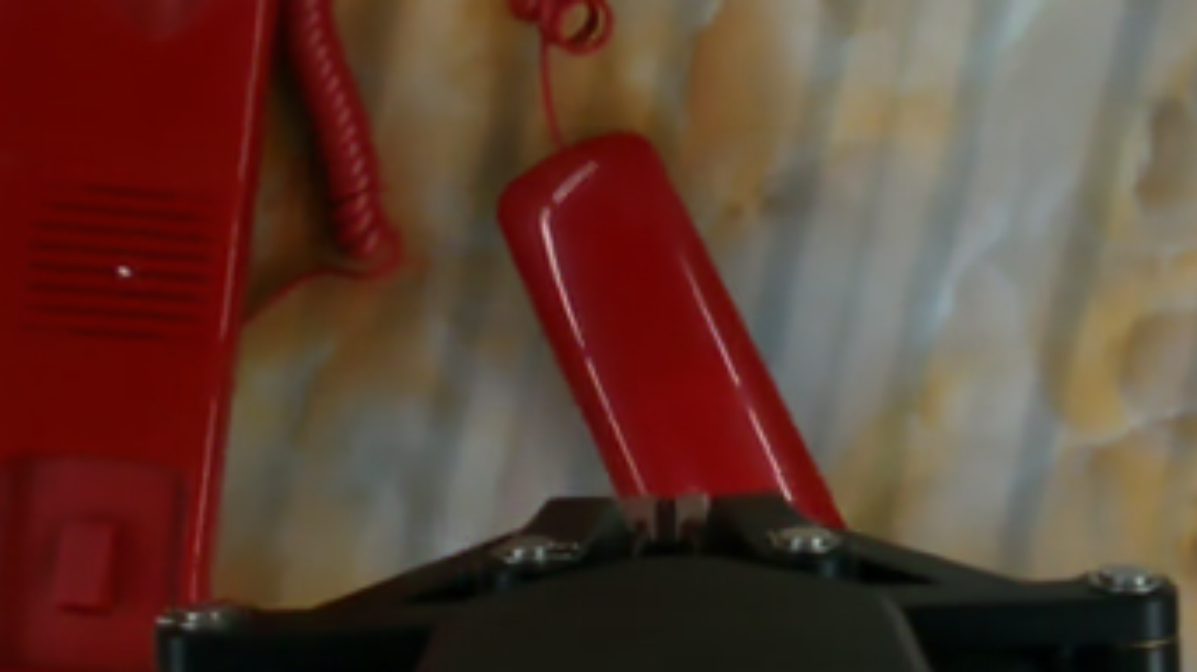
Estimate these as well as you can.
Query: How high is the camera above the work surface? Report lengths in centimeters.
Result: 42.4cm
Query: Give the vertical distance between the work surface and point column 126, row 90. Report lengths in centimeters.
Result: 3.4cm
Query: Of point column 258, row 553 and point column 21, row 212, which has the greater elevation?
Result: point column 21, row 212
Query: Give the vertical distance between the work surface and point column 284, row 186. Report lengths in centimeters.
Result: 0.0cm
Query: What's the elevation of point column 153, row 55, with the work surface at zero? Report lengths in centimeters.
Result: 3.2cm
